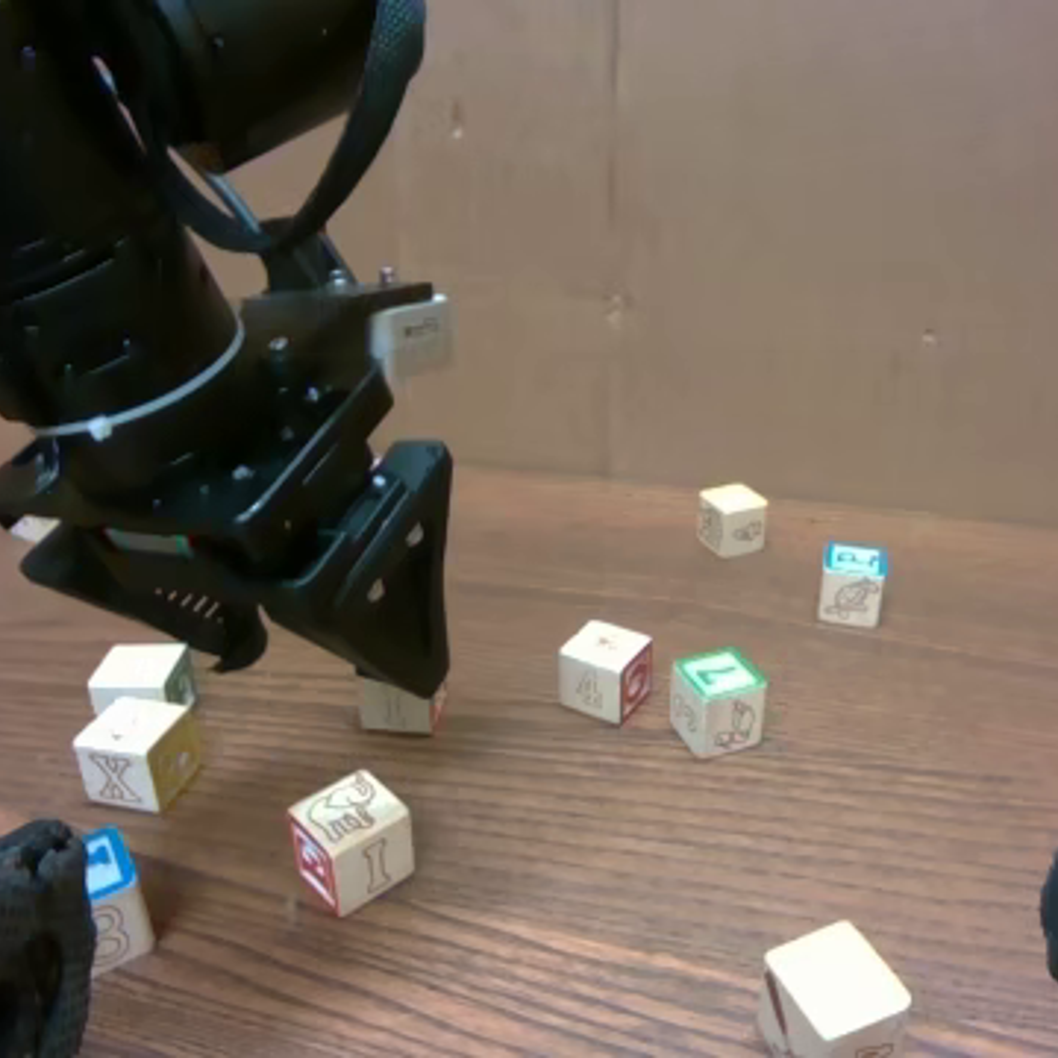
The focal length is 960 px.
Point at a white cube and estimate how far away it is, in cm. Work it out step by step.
Position in the image: (830, 1000)
Edges: (762, 988), (903, 988)
Size in pixels = 903 − 762 = 141 px
Physical size ≈ 3.8 cm
Depth = focal length × physical size / size in pixels = 960 × 3.8 / 141 = 25.9 cm
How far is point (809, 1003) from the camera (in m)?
0.252
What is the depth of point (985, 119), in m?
0.499
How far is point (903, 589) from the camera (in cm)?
51.4
